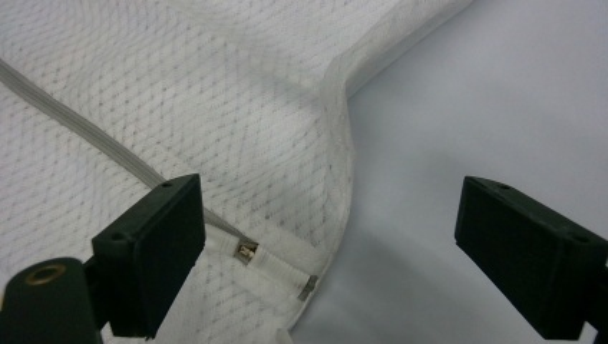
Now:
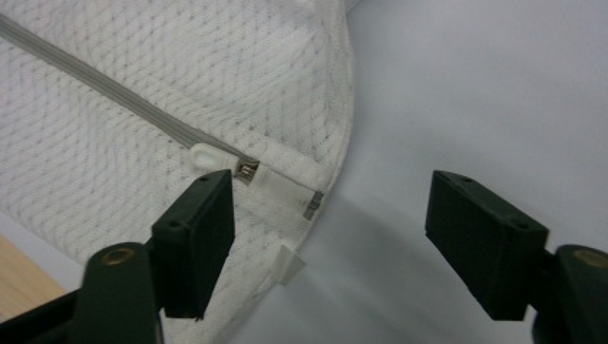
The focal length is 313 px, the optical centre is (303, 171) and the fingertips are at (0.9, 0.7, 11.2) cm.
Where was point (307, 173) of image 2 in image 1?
[304, 257]
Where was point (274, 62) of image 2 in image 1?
[278, 139]
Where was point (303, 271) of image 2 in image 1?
out of view
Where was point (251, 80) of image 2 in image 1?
[254, 157]
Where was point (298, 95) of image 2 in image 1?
[299, 177]
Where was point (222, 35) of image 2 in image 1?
[230, 110]
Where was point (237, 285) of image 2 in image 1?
out of view
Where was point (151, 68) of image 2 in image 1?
[159, 137]
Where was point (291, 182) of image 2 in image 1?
[288, 266]
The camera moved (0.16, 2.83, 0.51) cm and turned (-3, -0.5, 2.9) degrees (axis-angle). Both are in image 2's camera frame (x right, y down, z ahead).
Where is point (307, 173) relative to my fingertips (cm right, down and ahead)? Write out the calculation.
In image 1: (304, 257)
Lens distortion: small
With the camera's turn undone = (304, 257) rotated by (3, 0.5, -2.9) degrees = (311, 239)
Parallax in y = 239 - 173 = 66 px
Pixels from centre = 239 - 171 = 68 px
Depth = (focal length * move down - pixels from centre * move ahead) / parallax = (313 * 2.83 - 68 * 0.51) / 66 = (885.79 - 34.68) / 66 = 851.11 / 66 = 12.9 cm
Right of the camera = (x - centre x) * depth / focal length = (307 - 303) * 12.9 / 313 = 0.2 cm
Down from the camera = (y - centre y) * depth / focal length = (173 - 171) * 12.9 / 313 = 0.1 cm
From the fingertips = (right, down, depth) - fingertips = (0.2, 0.1, 12.9) - (0.9, 0.7, 11.2) = (-0.7, -0.6, 1.7) cm
Between the fingers? no
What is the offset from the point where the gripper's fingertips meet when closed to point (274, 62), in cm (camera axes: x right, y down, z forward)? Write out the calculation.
In image 1: (278, 139)
Lens distortion: small
With the camera's turn undone = (278, 139) rotated by (3, 0.5, -2.9) degrees = (279, 124)
Parallax in y = 124 - 62 = 62 px
Pixels from centre = 124 - 171 = -47 px
Depth = (focal length * move down - pixels from centre * move ahead) / parallax = (313 * 2.83 - (-47) * 0.51) / 62 = (885.79 - (-23.97)) / 62 = 909.76 / 62 = 14.7 cm
Right of the camera = (x - centre x) * depth / focal length = (274 - 303) * 14.7 / 313 = -1.4 cm
Down from the camera = (y - centre y) * depth / focal length = (62 - 171) * 14.7 / 313 = -5.1 cm
From the fingertips = (right, down, depth) - fingertips = (-1.4, -5.1, 14.7) - (0.9, 0.7, 11.2) = (-2.3, -5.8, 3.5) cm
Between the fingers? no
